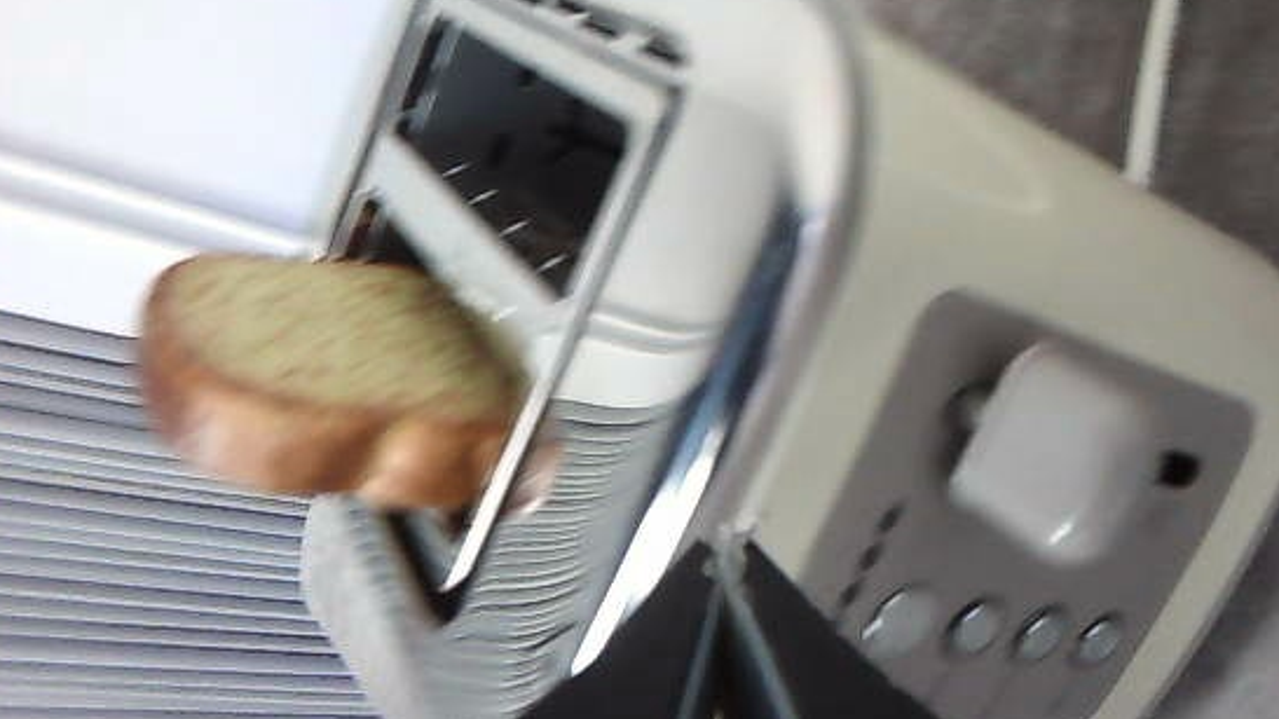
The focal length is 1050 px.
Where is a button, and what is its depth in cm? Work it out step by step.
Location: (1052, 455)
Edges: (1011, 532), (1107, 379)
Size in pixels = √((1107 - 1011)² + (532 - 379)²) = 181 px
Physical size ≈ 2.8 cm
Distance from the camera = focal length × physical size / size in pixels = 1050 × 2.8 / 181 = 16.2 cm
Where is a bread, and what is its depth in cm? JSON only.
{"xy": [329, 373], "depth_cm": 22.1}
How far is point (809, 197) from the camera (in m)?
0.158
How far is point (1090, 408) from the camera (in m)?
0.160
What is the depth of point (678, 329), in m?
0.171
